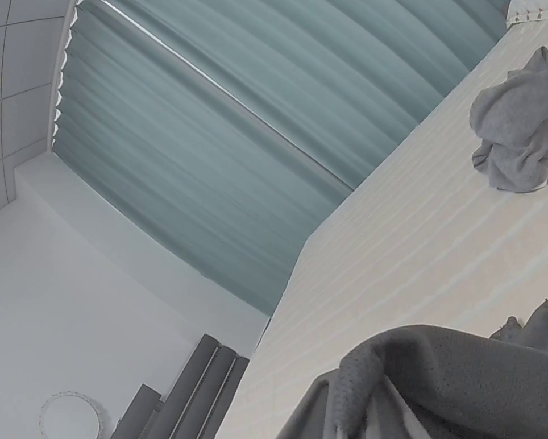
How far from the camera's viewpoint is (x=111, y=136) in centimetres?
233.3

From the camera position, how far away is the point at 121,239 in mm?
2639

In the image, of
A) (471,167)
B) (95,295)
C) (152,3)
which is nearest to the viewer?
(471,167)

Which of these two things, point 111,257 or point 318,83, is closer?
point 318,83

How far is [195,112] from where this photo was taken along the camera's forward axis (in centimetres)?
193.3

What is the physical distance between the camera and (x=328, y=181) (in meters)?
1.839

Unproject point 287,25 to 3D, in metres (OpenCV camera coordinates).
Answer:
(0.033, -1.050, 1.446)

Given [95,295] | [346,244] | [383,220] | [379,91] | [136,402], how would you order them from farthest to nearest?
[95,295], [136,402], [379,91], [346,244], [383,220]

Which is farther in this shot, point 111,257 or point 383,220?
point 111,257

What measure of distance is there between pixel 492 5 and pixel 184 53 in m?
1.785

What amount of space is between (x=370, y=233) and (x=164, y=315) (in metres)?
2.262

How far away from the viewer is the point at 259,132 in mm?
1846

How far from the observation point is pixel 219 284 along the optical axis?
2.804m

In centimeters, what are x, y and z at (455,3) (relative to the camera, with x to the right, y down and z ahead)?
(83.3, -109.2, 106.4)

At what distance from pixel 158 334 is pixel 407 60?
9.189ft

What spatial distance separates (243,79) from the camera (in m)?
1.703

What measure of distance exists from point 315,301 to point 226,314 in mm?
1985

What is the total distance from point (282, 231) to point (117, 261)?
1.501m

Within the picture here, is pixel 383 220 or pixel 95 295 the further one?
pixel 95 295

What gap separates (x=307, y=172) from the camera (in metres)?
1.866

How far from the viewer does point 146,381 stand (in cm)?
227.1

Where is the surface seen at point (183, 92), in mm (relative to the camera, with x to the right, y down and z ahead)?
(-626, -829, 1889)

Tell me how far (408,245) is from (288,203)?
1479 mm
